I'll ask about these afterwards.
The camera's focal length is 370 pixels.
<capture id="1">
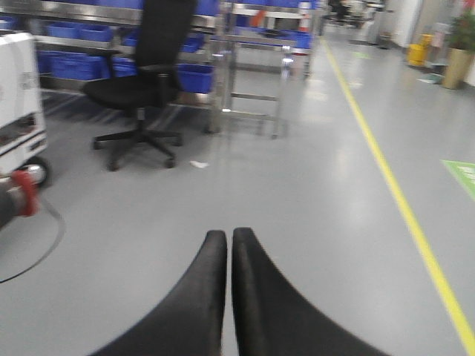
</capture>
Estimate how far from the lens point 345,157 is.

8.9 ft.

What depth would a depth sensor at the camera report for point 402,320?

4.6 ft.

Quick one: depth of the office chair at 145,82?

7.6 ft.

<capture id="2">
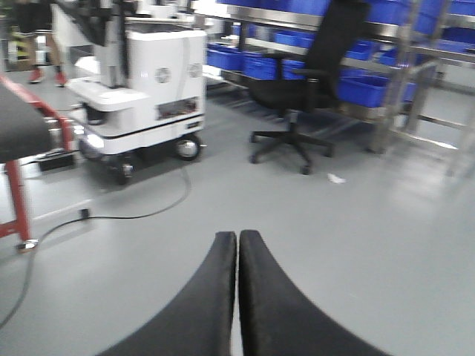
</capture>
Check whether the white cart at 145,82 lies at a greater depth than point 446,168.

No.

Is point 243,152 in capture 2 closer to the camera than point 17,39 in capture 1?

No.

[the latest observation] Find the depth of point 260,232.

5.9 ft.

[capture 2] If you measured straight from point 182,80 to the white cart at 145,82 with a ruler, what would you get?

0.8 ft.

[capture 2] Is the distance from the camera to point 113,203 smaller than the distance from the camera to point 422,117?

Yes.

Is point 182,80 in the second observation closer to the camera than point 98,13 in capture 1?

Yes.

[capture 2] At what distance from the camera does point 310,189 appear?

7.2 ft.

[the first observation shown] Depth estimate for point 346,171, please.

8.2 ft.

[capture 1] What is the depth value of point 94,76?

9.3 ft.

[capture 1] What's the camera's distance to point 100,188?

6.8 ft.

